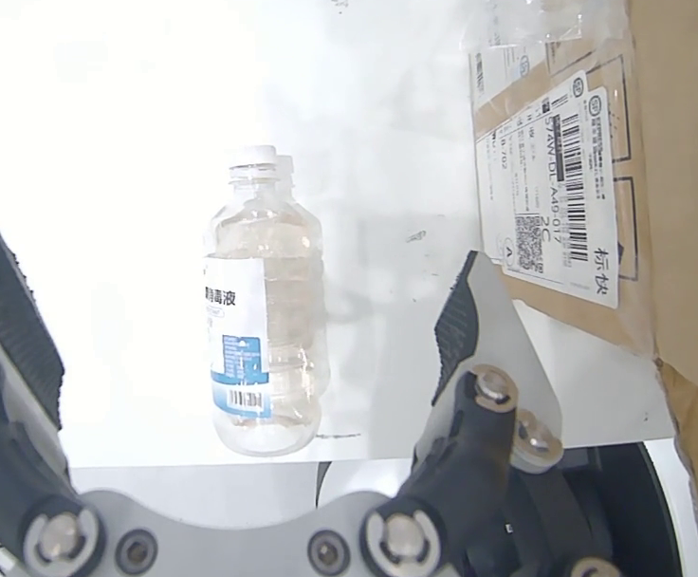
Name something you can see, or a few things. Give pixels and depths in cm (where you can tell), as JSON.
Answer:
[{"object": "worktop", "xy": [75, 12], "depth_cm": 27.2}, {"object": "clear bottle", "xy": [263, 308]}]

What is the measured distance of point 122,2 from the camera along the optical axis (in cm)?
27.4

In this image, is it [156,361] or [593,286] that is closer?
[593,286]

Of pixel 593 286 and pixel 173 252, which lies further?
pixel 173 252

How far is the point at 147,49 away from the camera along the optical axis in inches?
11.06

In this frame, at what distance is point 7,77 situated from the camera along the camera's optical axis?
27.6 centimetres

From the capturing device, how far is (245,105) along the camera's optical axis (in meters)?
0.292

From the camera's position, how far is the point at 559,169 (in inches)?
7.74

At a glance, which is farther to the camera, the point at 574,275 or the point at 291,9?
the point at 291,9

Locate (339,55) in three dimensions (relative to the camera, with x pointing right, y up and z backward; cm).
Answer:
(-0.4, 15.3, -29.1)

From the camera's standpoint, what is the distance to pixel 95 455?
332 millimetres

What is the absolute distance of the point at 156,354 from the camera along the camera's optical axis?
31.9 cm

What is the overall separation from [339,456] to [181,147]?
9.60 inches

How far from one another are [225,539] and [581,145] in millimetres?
173

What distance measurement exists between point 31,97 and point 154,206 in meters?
0.129

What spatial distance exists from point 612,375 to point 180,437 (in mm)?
295

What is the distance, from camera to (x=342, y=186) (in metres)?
0.306

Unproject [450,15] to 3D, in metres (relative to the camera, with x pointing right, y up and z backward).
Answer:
(0.067, 0.174, -0.291)
